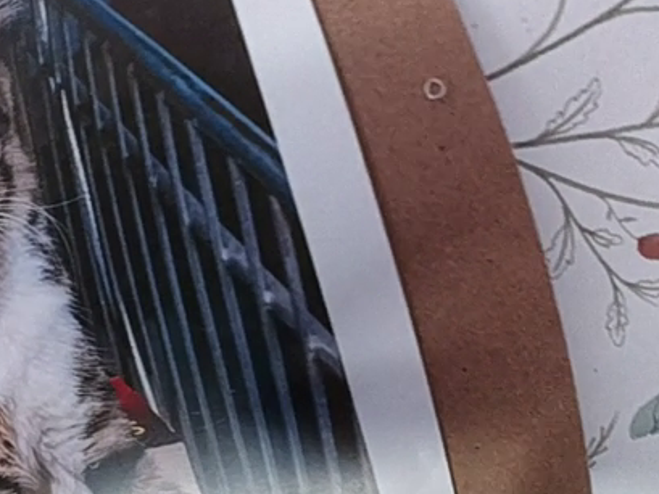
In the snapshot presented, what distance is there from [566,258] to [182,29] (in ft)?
0.31

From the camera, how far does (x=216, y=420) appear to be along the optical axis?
118 millimetres

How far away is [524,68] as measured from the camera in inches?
4.00

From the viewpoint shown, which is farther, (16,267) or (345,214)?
(16,267)

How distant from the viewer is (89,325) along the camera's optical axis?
4.90 inches

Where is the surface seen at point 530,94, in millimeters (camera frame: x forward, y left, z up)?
(102, -40, 31)

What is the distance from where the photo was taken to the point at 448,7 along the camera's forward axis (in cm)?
10.0

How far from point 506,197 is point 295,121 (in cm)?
4.4

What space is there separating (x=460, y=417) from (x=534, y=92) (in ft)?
0.22

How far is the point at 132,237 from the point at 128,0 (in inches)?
2.24

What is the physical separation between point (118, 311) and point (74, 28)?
7.2 centimetres

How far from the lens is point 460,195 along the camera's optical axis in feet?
0.34

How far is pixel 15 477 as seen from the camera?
0.14 m

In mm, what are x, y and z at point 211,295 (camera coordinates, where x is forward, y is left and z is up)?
(116, 25, -10)

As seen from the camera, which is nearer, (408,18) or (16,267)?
(408,18)

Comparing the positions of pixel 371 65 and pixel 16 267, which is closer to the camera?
pixel 371 65

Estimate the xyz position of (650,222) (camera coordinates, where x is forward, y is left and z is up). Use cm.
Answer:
(9.8, -6.5, 0.6)

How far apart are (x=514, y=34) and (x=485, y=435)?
8.1 cm

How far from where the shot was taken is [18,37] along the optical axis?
124 millimetres

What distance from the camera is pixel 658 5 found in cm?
9.4

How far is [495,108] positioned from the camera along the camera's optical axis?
0.10 metres
